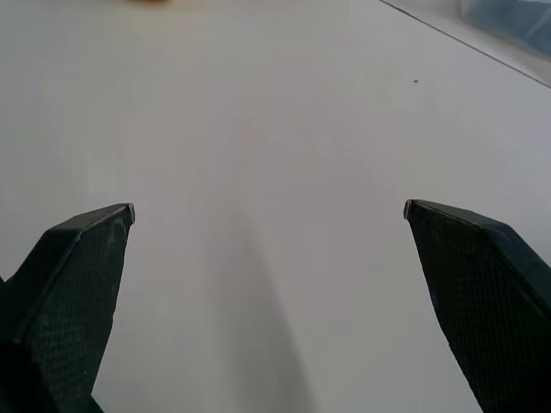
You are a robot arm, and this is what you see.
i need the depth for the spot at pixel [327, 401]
139 millimetres
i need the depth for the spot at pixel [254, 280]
161 millimetres
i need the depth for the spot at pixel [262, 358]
145 millimetres
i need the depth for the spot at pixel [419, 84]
284 millimetres
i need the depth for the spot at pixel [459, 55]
328 millimetres
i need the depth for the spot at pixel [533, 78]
327 millimetres
